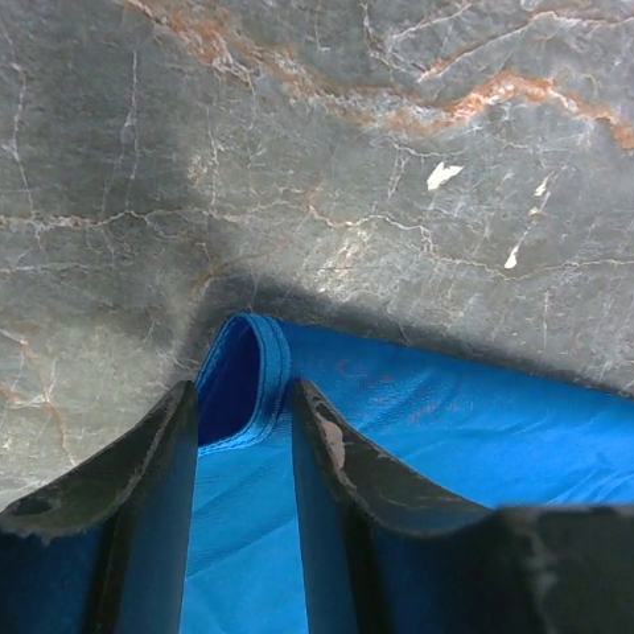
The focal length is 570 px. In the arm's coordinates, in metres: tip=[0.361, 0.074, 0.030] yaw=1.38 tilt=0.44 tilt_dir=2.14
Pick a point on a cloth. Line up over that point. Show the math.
Cloth: at (522, 439)
Spot straight below the gripper: (223, 355)
Error right in the picture ≈ 0.134 m
Error up in the picture ≈ -0.082 m
Picture right, in the arm's axes = (cos(yaw), sin(yaw)) = (cos(1.38), sin(1.38)) = (0.190, 0.982)
Picture up, in the arm's axes = (-sin(yaw), cos(yaw)) = (-0.982, 0.190)
Move = error right × picture right + error up × picture up = 0.134 × (0.190, 0.982) + (-0.082) × (-0.982, 0.190) = (0.106, 0.116) m
New position = tip + move = (0.361, 0.074) + (0.106, 0.116) = (0.467, 0.190) m
Distance to move = √(0.106² + 0.116²) = 0.157 m
Lined up already (within 0.02 m)? 0.157 ≥ 0.02, so no
